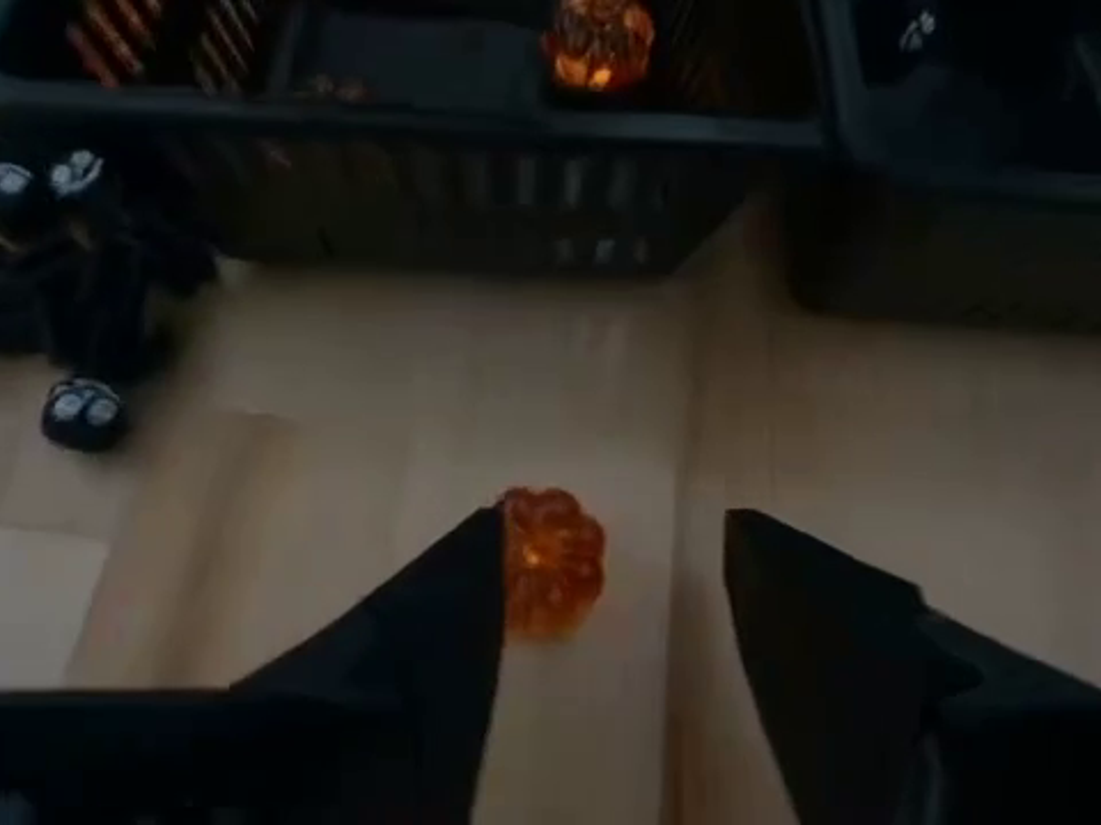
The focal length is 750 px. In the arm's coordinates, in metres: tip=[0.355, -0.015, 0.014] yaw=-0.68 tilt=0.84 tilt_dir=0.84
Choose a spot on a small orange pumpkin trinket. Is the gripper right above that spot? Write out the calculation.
Small orange pumpkin trinket: at (551, 530)
Going straight down, the gripper lands at: (620, 579)
Offset right in the image ≈ -0.012 m
Offset up in the image ≈ 0.005 m
Image right, in the arm's axes = (cos(yaw), sin(yaw)) = (cos(-0.68), sin(-0.68)) = (0.778, -0.629)
Image up, in the arm's axes = (-sin(yaw), cos(yaw)) = (0.629, 0.778)
Move = offset right × image right + offset up × image up = -0.012 × (0.778, -0.629) + 0.005 × (0.629, 0.778) = (-0.006, 0.011) m
Target = tip + move = (0.355, -0.015) + (-0.006, 0.011) = (0.349, -0.004) m
Length of the move = √((-0.006)² + 0.011²) = 0.013 m
Lined up (within 0.02 m)? 0.013 < 0.02, so yes
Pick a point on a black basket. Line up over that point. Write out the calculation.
Black basket: at (430, 163)
Going straight down, the gripper lands at: (620, 579)
Offset right in the image ≈ -0.031 m
Offset up in the image ≈ 0.048 m
Image right, in the arm's axes = (cos(yaw), sin(yaw)) = (cos(-0.68), sin(-0.68)) = (0.778, -0.629)
Image up, in the arm's axes = (-sin(yaw), cos(yaw)) = (0.629, 0.778)
Move = offset right × image right + offset up × image up = -0.031 × (0.778, -0.629) + 0.048 × (0.629, 0.778) = (0.006, 0.057) m
Target = tip + move = (0.355, -0.015) + (0.006, 0.057) = (0.361, 0.042) m
Length of the move = √(0.006² + 0.057²) = 0.057 m
Lined up already (within 0.02 m)? 0.057 ≥ 0.02, so no
